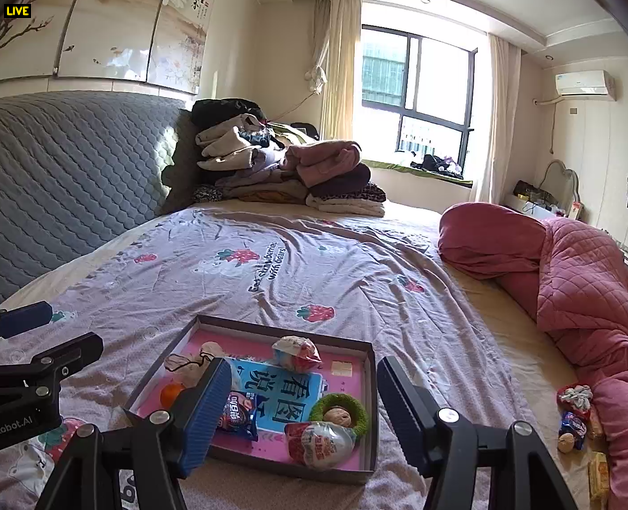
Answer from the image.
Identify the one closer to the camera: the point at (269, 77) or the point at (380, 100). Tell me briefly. Should be the point at (269, 77).
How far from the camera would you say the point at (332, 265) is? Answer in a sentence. That's 28 in.
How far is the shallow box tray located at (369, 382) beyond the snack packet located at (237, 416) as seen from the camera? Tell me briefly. 4 in, approximately.
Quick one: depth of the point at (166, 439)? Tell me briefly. Around 2 in.
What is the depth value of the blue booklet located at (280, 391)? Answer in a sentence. The blue booklet located at (280, 391) sits about 13 in away.
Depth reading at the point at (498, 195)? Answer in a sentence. The camera is 95 in from the point at (498, 195).
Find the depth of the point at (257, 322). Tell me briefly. Close to 19 in.
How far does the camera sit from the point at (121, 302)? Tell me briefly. Somewhere near 18 in.
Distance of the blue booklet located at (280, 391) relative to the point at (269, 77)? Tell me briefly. Straight line: 116 in.
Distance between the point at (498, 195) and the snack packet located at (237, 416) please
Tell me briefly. Estimated: 123 in.
